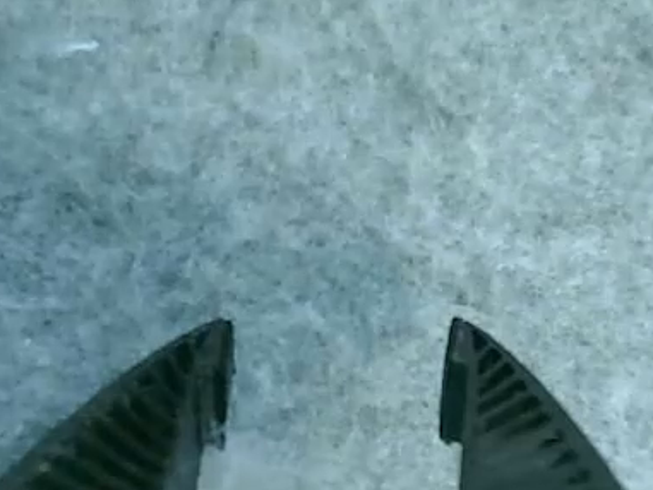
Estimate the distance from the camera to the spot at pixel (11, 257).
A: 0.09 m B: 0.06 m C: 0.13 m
C
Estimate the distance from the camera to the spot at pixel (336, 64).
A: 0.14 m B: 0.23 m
A
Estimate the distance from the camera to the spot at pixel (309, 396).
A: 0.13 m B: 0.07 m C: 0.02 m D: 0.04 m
A
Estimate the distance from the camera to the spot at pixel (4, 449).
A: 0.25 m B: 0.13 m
B
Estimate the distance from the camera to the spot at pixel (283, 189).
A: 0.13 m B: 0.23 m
A
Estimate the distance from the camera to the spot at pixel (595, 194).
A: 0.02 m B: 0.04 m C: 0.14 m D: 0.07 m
C
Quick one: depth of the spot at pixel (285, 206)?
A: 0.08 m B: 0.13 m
B
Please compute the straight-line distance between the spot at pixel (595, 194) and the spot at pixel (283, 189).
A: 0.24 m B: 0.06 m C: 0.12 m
B
